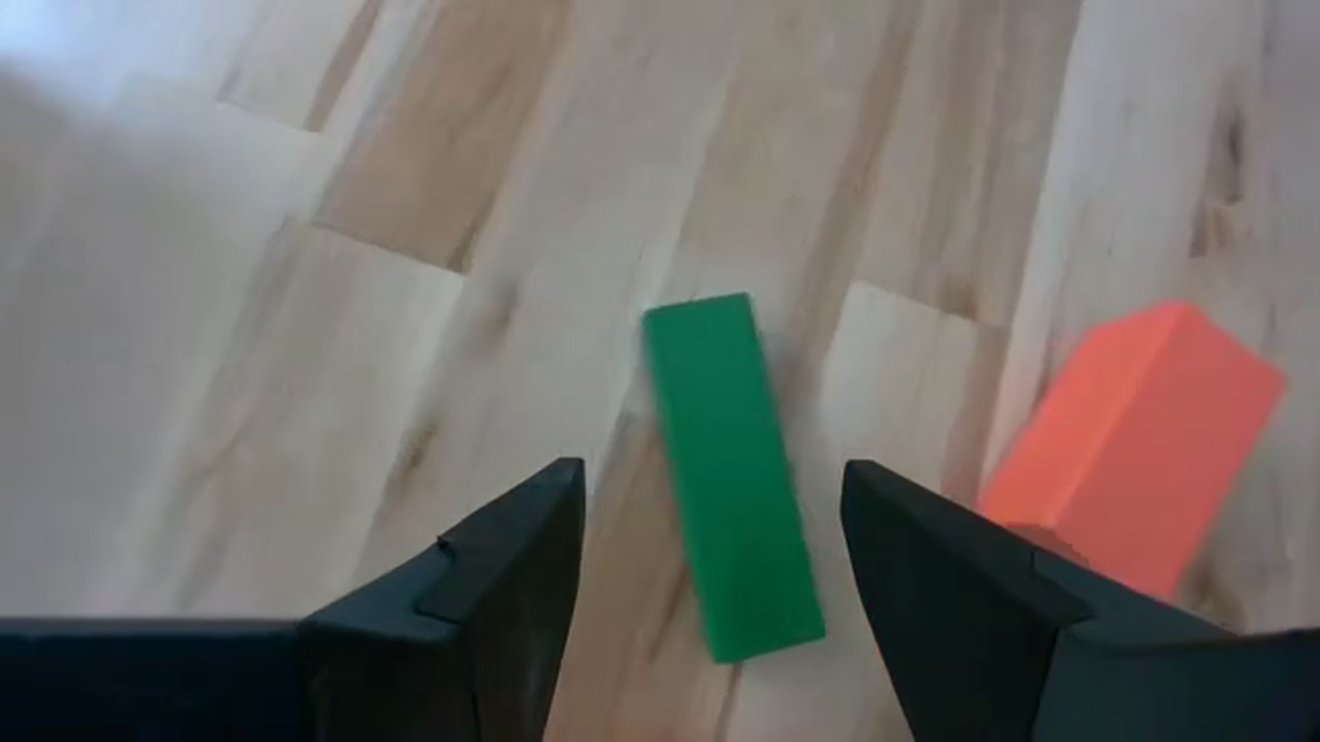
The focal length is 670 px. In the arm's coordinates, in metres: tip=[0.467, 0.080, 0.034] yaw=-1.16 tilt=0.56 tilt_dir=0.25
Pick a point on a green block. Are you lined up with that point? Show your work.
Green block: at (735, 479)
Spot straight below the gripper: (699, 499)
Error right in the picture: about 0.007 m
Error up in the picture: about 0.004 m
Picture right, in the arm's axes = (cos(yaw), sin(yaw)) = (cos(-1.16), sin(-1.16)) = (0.399, -0.917)
Picture up, in the arm's axes = (-sin(yaw), cos(yaw)) = (0.917, 0.399)
Move = error right * picture right + error up * picture up = 0.007 * (0.399, -0.917) + 0.004 * (0.917, 0.399) = (0.006, -0.005) m
New position = tip + move = (0.467, 0.080) + (0.006, -0.005) = (0.473, 0.075) m
Distance to move = sqrt(0.006^2 + (-0.005)^2) = 0.008 m
Lined up (within 0.02 m)? 0.008 < 0.02, so yes
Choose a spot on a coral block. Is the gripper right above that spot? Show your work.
Coral block: at (1125, 446)
Spot straight below the gripper: (699, 499)
Error right in the picture: about 0.085 m
Error up in the picture: about 0.010 m
Picture right, in the arm's axes = (cos(yaw), sin(yaw)) = (cos(-1.16), sin(-1.16)) = (0.399, -0.917)
Picture up, in the arm's axes = (-sin(yaw), cos(yaw)) = (0.917, 0.399)
Move = error right * picture right + error up * picture up = 0.085 * (0.399, -0.917) + 0.010 * (0.917, 0.399) = (0.043, -0.074) m
New position = tip + move = (0.467, 0.080) + (0.043, -0.074) = (0.510, 0.006) m
Distance to move = sqrt(0.043^2 + (-0.074)^2) = 0.086 m
Lined up (within 0.02 m)? 0.086 >= 0.02, so no
